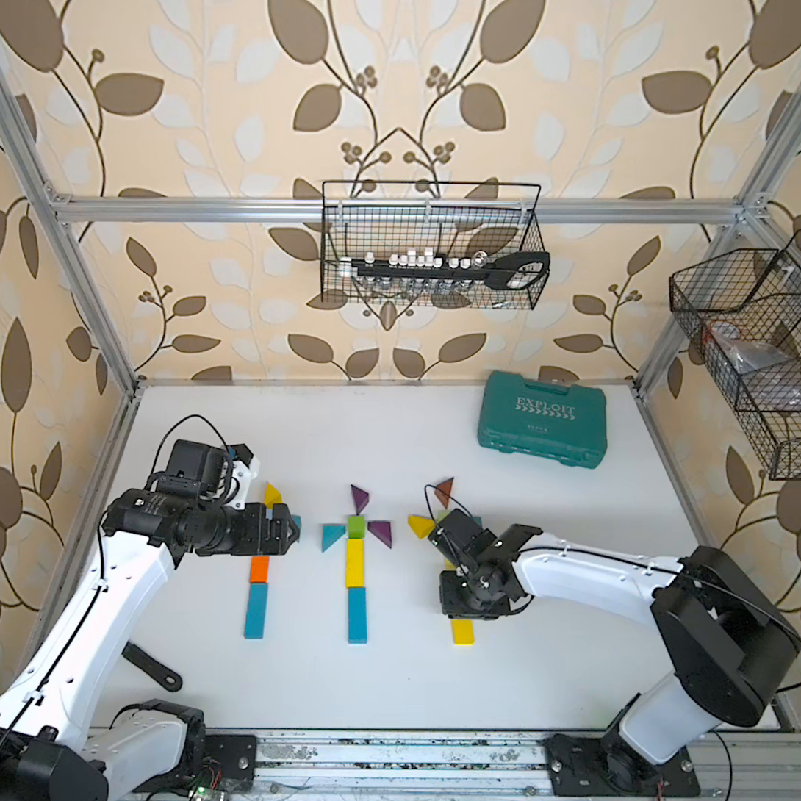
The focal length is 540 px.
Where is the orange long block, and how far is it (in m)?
(260, 567), 0.949 m
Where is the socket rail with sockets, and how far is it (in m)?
(514, 270), 0.837 m
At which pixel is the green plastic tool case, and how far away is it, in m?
(517, 415), 1.109 m
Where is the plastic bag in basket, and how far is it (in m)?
(774, 378), 0.713 m
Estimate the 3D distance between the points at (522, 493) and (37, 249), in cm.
98.8
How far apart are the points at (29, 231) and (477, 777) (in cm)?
110.7
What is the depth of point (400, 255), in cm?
81.3
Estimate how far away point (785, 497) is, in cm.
88.2
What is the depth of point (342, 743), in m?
0.783
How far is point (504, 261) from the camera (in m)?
0.818
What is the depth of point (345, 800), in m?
0.730
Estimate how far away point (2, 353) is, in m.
0.845
